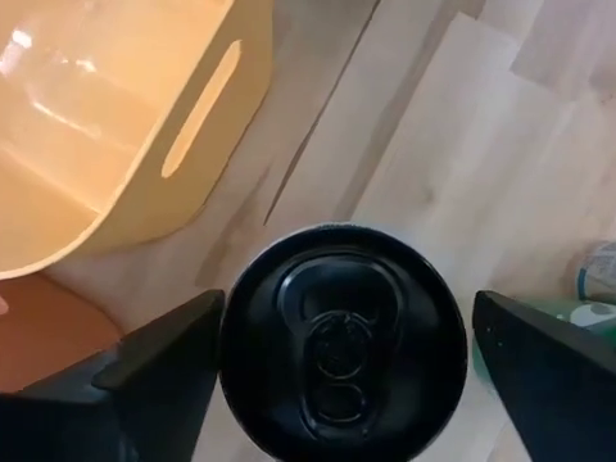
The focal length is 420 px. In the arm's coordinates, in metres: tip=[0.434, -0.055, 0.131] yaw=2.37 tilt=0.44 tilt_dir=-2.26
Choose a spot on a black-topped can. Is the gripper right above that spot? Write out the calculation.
Black-topped can: at (342, 340)
Going straight down, the gripper lands at: (352, 307)
Error right in the image ≈ -0.003 m
Error up in the image ≈ -0.006 m
Image right, in the arm's axes = (cos(yaw), sin(yaw)) = (cos(2.37), sin(2.37)) = (-0.717, 0.697)
Image up, in the arm's axes = (-sin(yaw), cos(yaw)) = (-0.697, -0.717)
Move = error right × image right + error up × image up = -0.003 × (-0.717, 0.697) + (-0.006) × (-0.697, -0.717) = (0.006, 0.002) m
New position = tip + move = (0.434, -0.055) + (0.006, 0.002) = (0.440, -0.053) m
Length of the move = √(0.006² + 0.002²) = 0.006 m
Lined up (within 0.02 m)? 0.006 < 0.02, so yes
